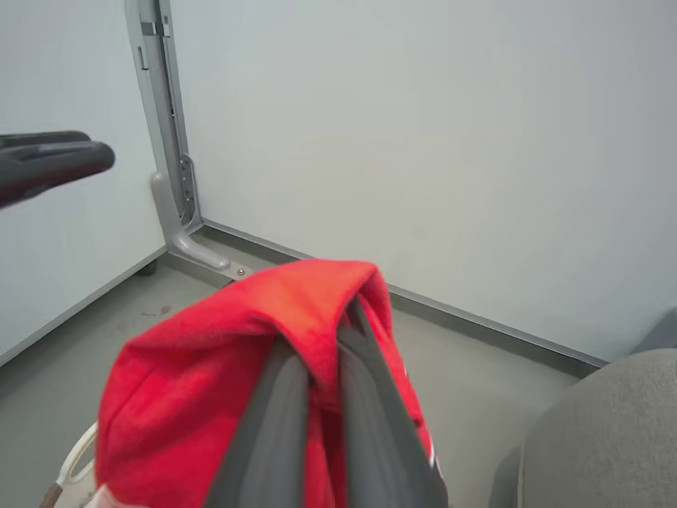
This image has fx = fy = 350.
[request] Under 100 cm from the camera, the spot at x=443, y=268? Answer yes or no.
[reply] Yes
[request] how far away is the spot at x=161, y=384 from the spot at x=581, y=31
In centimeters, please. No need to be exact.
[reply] About 57 cm
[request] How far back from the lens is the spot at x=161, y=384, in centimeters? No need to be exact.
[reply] About 10 cm
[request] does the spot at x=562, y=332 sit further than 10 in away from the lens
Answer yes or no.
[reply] Yes
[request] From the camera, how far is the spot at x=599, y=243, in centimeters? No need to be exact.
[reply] About 54 cm
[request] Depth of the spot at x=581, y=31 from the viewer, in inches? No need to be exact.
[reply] About 17 in
